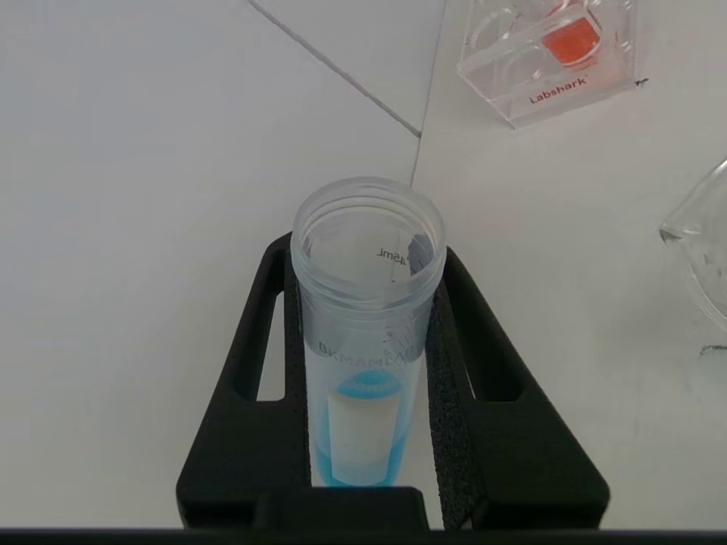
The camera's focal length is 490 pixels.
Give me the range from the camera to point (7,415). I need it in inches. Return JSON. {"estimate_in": 9.2}
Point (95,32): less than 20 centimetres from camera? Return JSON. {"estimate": false}
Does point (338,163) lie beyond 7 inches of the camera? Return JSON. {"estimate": true}
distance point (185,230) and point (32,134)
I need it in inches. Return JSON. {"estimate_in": 3.9}
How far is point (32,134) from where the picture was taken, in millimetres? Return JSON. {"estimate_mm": 251}
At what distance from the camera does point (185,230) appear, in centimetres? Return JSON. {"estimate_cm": 30.4}
